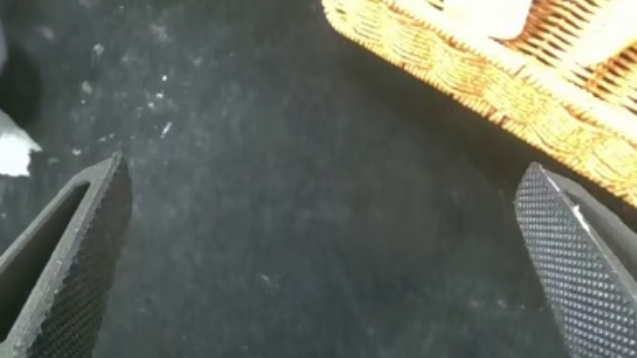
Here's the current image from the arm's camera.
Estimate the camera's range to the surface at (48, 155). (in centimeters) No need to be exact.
34 cm
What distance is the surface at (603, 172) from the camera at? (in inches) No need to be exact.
10 in
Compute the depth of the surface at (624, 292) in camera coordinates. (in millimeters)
85 mm
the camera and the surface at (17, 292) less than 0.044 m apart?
no
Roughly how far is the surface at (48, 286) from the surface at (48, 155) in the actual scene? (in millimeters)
287 mm
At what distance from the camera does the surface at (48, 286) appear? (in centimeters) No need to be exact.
9 cm
